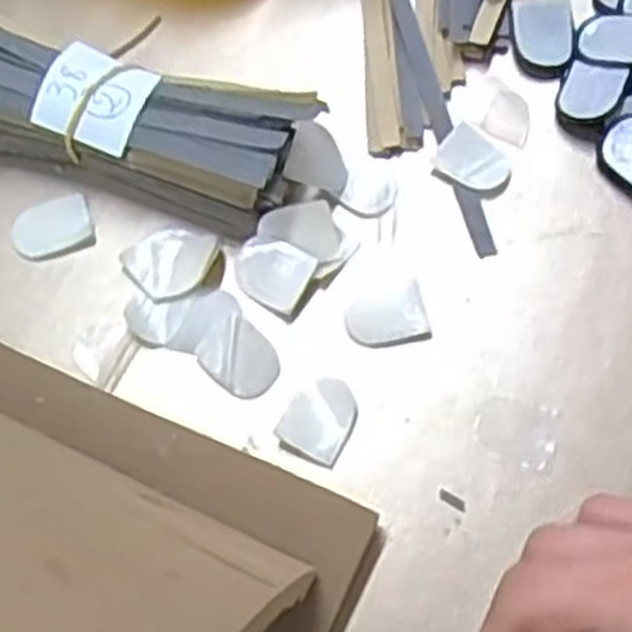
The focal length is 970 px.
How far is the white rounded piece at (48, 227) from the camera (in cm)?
38.0
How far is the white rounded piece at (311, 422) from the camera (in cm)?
34.2
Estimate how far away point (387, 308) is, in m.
0.355
